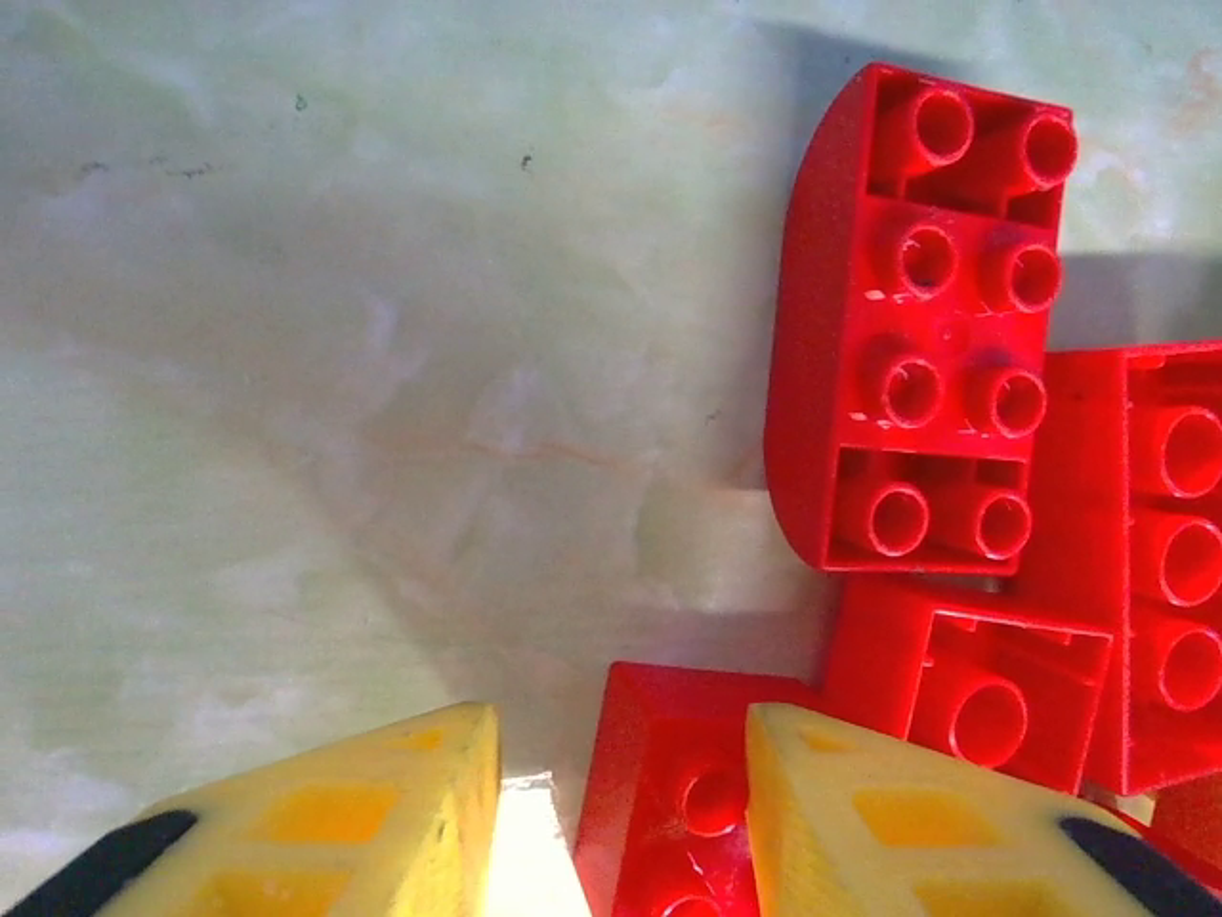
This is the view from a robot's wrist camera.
Input: The red lego near (919,256) less wide than 5 centimeters?
Output: Yes
Input: So how far away from us is the red lego near (919,256) in this picture? Answer in a sentence.
Output: By my estimate, the red lego near (919,256) is 9.4 centimeters from the camera.
Input: Estimate the physical length of the red lego near (919,256) from the picture. Answer in a sentence.
Output: Physically, the red lego near (919,256) is about 6.1 centimeters in length.
